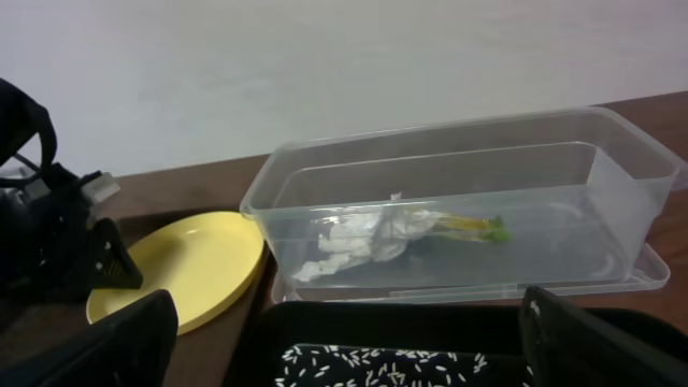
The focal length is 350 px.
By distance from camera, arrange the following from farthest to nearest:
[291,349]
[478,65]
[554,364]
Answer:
[478,65], [291,349], [554,364]

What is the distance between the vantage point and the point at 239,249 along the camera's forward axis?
0.397 metres

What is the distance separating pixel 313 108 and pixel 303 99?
0.84 inches

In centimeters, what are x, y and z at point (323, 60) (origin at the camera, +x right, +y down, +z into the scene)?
(-2.8, -20.7, 54.9)

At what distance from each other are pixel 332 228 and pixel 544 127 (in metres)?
0.227

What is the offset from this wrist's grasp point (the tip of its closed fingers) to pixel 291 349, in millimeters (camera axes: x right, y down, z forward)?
(-39, 91, 182)

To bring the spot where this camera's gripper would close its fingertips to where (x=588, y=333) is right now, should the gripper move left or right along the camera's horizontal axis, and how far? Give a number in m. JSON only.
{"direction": "right", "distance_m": 0.049}

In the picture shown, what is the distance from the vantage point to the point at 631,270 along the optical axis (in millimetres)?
270

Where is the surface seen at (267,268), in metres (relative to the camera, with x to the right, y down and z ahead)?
(-0.077, 0.080, 0.364)

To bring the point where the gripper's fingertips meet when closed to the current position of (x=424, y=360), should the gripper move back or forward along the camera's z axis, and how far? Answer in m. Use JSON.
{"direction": "forward", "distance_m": 0.158}

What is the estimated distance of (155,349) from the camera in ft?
0.289

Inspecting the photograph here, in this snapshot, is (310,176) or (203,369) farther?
(310,176)

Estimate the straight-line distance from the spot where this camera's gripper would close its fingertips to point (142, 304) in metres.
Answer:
0.050

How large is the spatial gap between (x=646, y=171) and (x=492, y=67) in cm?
32.6

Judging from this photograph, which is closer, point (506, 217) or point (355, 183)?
point (506, 217)

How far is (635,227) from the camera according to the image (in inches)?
9.71

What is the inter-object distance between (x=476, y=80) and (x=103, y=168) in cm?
71.5

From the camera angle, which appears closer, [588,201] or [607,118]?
[588,201]

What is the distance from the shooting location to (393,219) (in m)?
0.273

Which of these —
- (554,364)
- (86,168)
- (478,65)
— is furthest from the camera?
(86,168)

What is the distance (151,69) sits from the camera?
1.907ft

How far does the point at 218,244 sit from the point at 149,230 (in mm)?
131

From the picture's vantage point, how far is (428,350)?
25.7cm

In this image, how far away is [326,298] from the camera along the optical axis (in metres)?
0.316

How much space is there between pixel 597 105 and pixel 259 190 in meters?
0.548

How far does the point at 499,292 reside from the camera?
0.286 m

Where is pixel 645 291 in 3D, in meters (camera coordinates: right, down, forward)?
(0.232, 0.076, 0.264)
